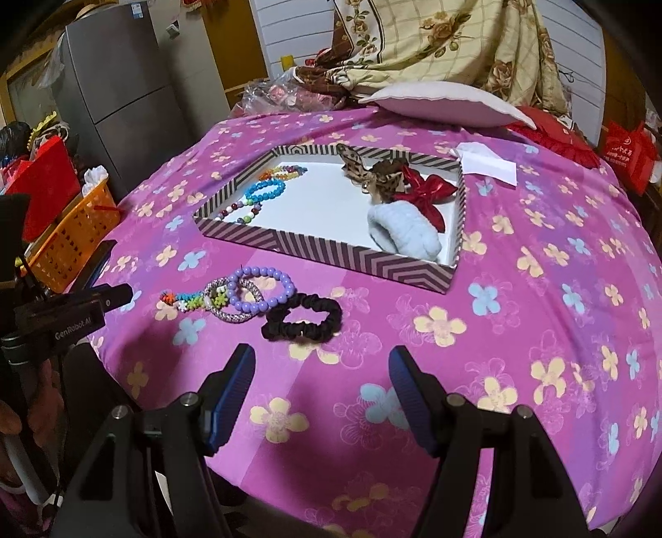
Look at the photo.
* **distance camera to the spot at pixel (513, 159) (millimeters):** 371
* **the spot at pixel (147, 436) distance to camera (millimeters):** 56
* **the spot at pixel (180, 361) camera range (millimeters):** 217
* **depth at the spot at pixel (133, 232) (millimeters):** 403
